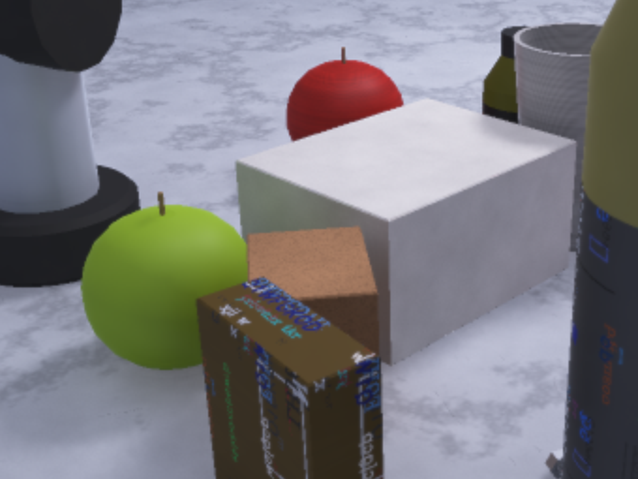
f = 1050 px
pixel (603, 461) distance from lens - 29 cm
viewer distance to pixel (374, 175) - 50 cm
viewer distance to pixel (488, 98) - 62 cm
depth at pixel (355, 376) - 33 cm
